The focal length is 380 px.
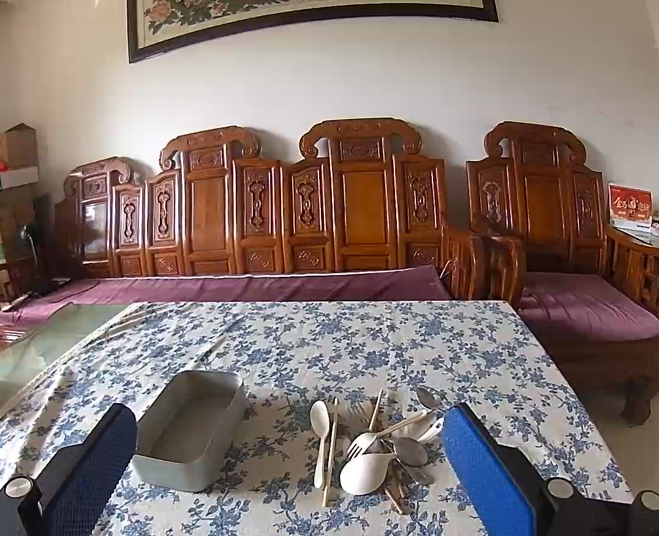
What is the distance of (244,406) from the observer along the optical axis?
0.541 m

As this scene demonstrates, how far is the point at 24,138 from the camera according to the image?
1.655 metres

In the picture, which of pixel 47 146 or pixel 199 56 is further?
pixel 47 146

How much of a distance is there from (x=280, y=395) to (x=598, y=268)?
1.558 m

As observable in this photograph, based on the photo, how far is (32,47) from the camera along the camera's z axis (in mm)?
1590

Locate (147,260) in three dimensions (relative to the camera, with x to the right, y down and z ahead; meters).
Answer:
(-0.896, -0.053, 1.716)

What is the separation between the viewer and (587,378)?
0.927 meters

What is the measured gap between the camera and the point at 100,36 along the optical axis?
1554mm

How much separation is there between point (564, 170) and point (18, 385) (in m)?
2.048

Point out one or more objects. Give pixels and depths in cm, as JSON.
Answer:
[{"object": "table", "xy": [46, 343], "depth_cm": 77.9}]

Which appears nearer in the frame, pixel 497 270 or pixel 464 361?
pixel 464 361

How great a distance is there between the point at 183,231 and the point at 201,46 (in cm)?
93.7

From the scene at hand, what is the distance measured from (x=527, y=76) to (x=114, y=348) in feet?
6.178

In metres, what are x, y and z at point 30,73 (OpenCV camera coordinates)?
(-1.883, -1.361, 1.640)

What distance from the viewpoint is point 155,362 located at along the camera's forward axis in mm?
697

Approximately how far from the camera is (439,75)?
1.461 m

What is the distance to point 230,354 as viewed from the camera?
72.9 centimetres
